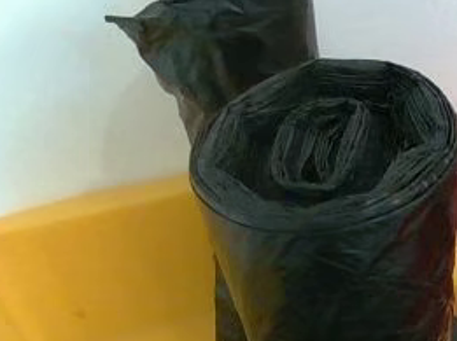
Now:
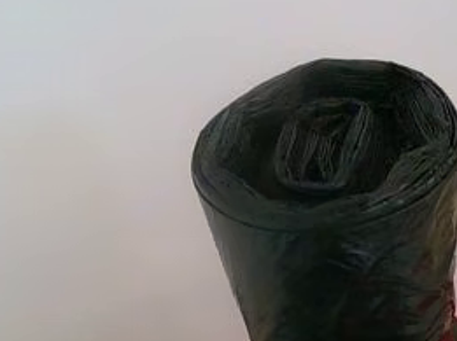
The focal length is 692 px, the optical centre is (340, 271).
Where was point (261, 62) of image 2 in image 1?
out of view
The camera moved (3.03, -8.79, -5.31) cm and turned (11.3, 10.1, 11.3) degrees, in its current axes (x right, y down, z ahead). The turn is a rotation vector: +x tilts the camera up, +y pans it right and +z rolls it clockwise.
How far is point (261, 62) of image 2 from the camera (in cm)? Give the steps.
In image 1: out of view, so can't triangulate
Depth ≈ 28.8 cm
